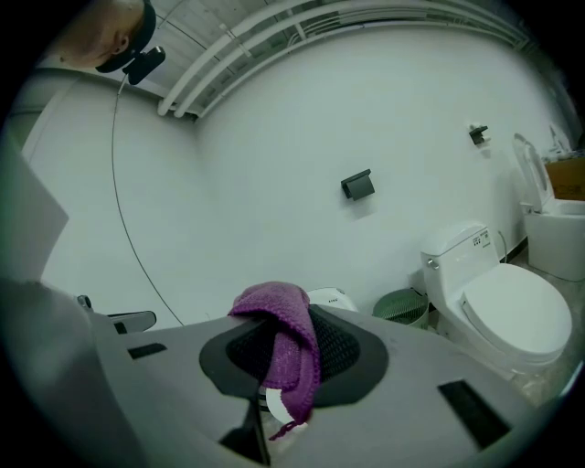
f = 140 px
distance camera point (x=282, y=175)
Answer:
95.2 cm
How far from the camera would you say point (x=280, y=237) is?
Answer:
103.3 cm
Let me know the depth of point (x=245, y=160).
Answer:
103.3 cm
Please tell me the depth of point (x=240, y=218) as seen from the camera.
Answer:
112.5 cm
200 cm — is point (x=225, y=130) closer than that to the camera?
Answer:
yes
